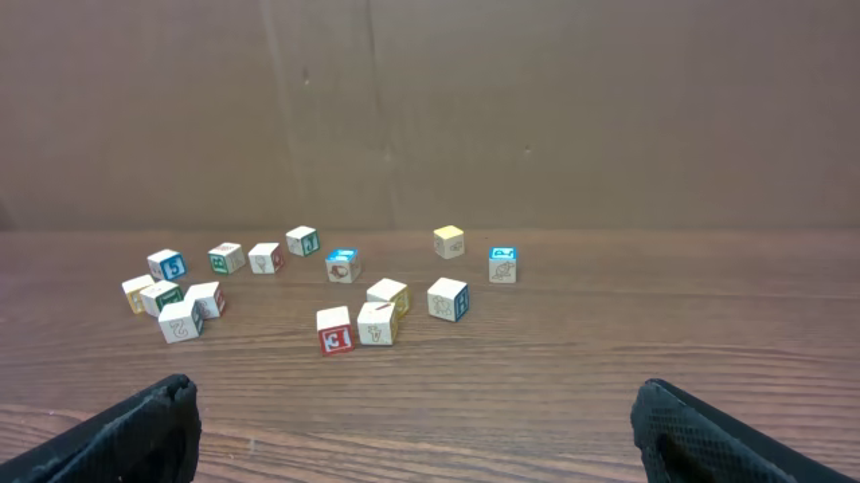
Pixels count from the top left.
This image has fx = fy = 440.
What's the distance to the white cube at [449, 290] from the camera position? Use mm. 433
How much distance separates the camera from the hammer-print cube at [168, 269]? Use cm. 54.4
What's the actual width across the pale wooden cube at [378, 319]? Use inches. 1.4
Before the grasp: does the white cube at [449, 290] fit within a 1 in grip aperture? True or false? false
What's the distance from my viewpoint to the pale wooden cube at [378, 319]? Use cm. 39.7
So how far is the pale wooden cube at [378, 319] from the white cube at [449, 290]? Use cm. 7.9
